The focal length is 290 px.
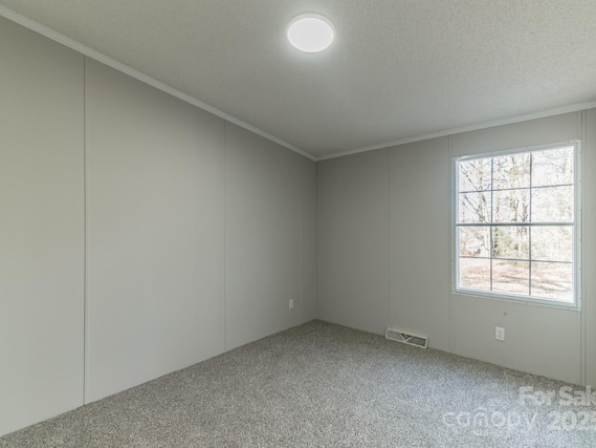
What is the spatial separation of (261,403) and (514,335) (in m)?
2.42

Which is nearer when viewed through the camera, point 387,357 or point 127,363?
point 127,363

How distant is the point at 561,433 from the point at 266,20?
3155 mm

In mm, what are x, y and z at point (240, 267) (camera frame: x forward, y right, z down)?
(3265, -647, 479)

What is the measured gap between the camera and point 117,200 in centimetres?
226

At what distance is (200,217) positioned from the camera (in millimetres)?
2858

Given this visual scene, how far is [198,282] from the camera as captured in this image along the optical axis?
9.27ft

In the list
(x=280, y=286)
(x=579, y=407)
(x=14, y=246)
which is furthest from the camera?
(x=280, y=286)

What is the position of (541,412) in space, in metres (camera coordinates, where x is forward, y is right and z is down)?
(2.15, 1.74, 1.35)

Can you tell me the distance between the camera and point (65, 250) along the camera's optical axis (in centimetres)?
198

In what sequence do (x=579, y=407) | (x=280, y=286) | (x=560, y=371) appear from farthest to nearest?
(x=280, y=286)
(x=560, y=371)
(x=579, y=407)

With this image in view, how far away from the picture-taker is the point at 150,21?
1.73 meters

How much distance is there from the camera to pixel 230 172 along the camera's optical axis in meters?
3.16

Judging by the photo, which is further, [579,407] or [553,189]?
[553,189]

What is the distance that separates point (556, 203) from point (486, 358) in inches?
63.6

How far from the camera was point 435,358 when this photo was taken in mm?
3028

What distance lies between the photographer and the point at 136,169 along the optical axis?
2.38m

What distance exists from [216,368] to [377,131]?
2966mm

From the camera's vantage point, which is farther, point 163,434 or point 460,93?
point 460,93

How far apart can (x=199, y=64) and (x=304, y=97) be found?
90 centimetres

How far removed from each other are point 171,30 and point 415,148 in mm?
2746

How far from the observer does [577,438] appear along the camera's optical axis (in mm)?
1892

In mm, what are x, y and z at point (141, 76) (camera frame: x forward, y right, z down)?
(2361, -1271, -1200)
